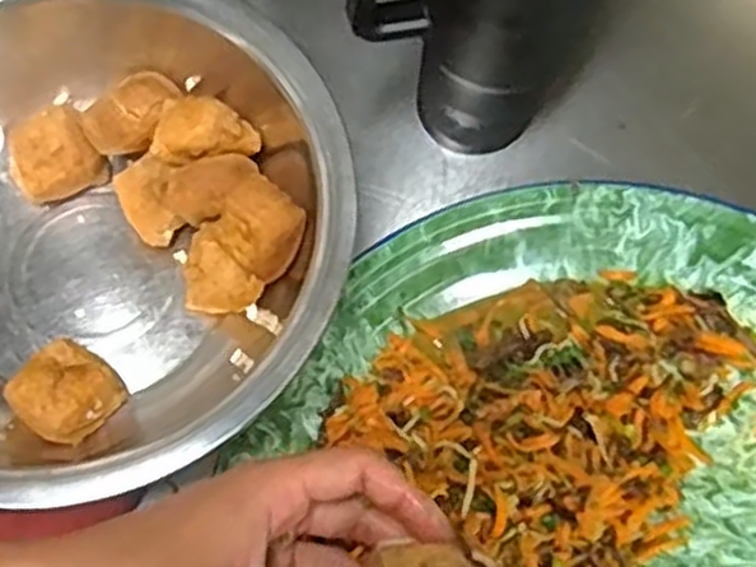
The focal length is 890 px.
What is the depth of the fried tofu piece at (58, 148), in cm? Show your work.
Edges: (32, 114), (74, 197)
True size ≈ 5.6 cm
Apparent size = √((74 − 32)² + (197 − 114)²) = 93 px
Depth = focal length × true size ÷ apparent size = 890 × 5.6 ÷ 93 = 53.6 cm
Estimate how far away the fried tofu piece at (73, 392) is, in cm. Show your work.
Edges: (29, 432), (102, 358)
True size ≈ 5.6 cm
Apparent size = √((102 − 29)² + (432 − 358)²) = 104 px
Depth = focal length × true size ÷ apparent size = 890 × 5.6 ÷ 104 = 47.9 cm
